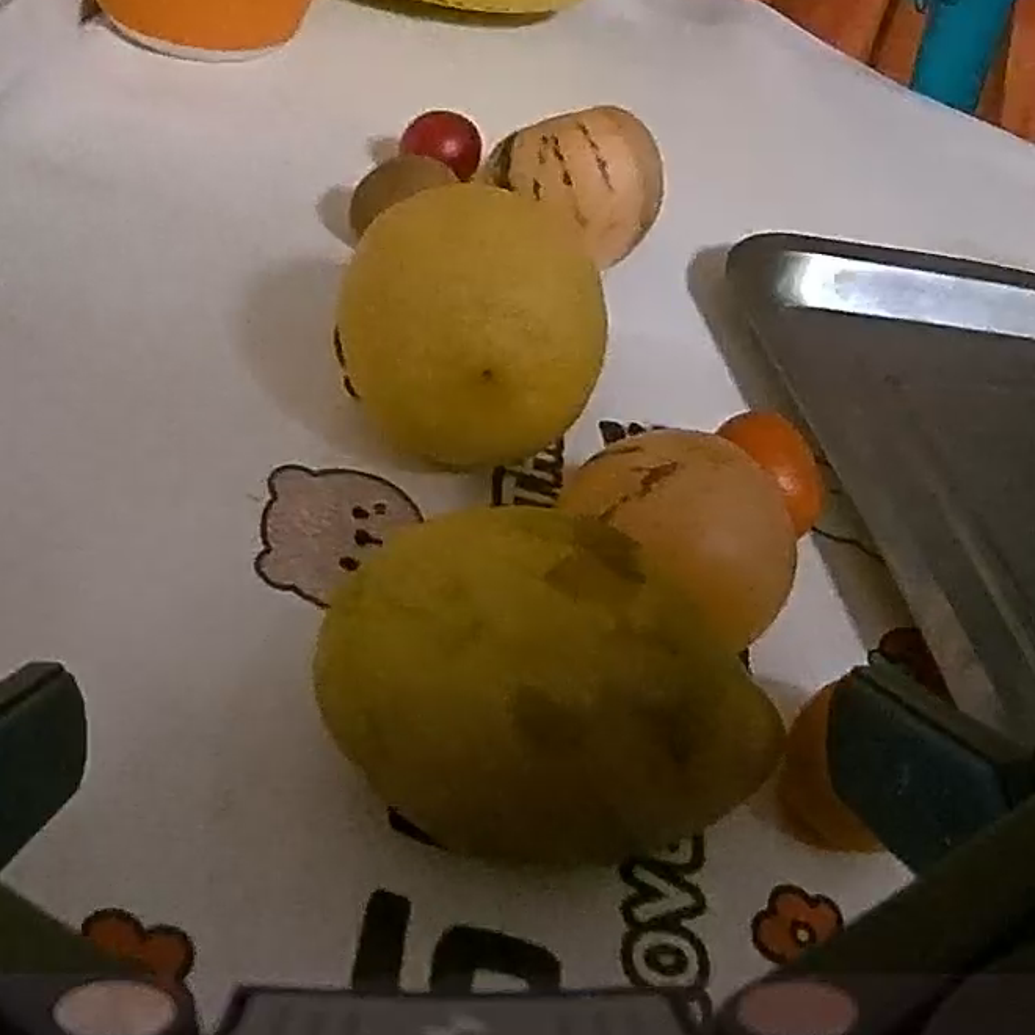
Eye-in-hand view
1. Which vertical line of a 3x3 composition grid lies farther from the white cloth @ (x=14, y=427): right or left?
right
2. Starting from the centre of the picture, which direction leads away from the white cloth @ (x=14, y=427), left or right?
right
